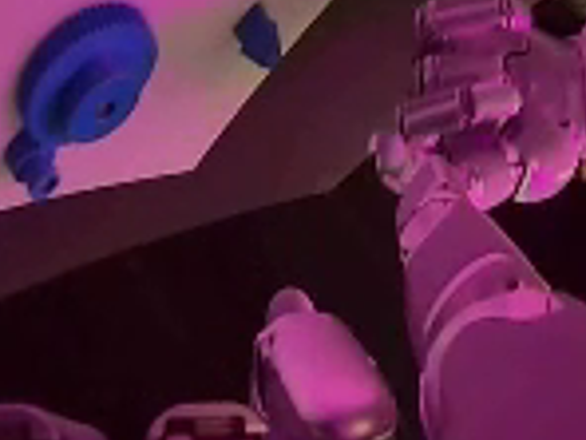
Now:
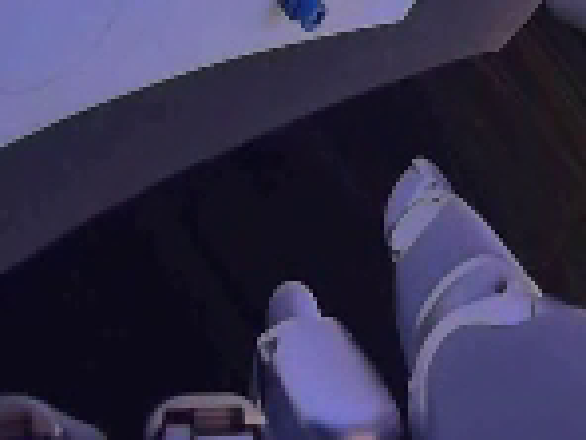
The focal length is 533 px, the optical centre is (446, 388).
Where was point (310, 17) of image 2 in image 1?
[41, 181]
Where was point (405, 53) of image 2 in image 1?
[200, 202]
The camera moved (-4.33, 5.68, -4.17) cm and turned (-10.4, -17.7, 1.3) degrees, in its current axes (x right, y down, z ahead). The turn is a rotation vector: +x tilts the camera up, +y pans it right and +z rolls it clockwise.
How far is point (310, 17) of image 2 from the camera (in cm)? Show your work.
In image 1: (41, 181)
Lens distortion: too large to triangulate
Depth ≈ 25.5 cm
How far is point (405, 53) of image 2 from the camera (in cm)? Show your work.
In image 1: (200, 202)
Lens distortion: too large to triangulate
Depth ≈ 47.9 cm
